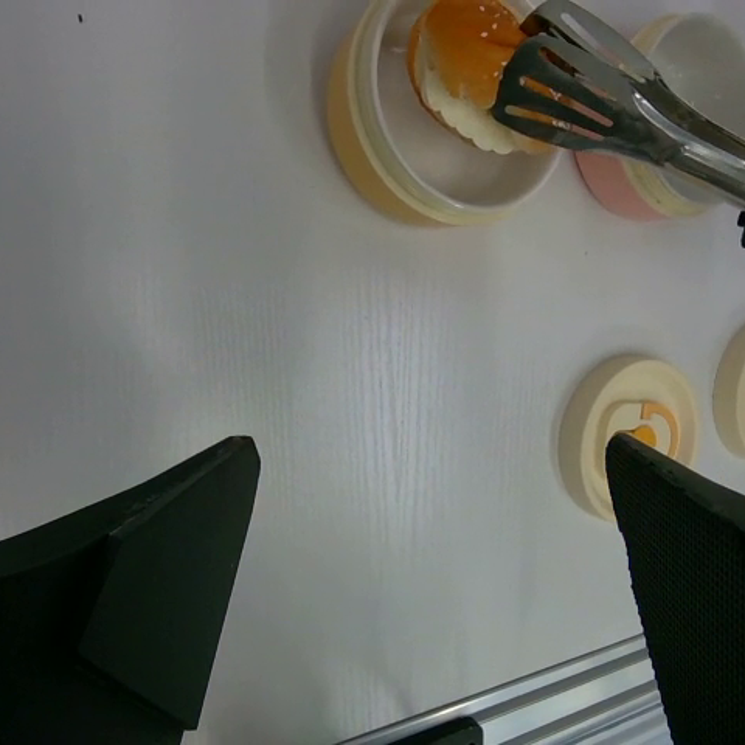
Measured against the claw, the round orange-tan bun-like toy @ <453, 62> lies right.
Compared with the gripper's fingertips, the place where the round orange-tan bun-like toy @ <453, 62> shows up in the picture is higher.
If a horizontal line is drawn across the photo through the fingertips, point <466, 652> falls below it.
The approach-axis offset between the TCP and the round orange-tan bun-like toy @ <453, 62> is 6.8 inches.
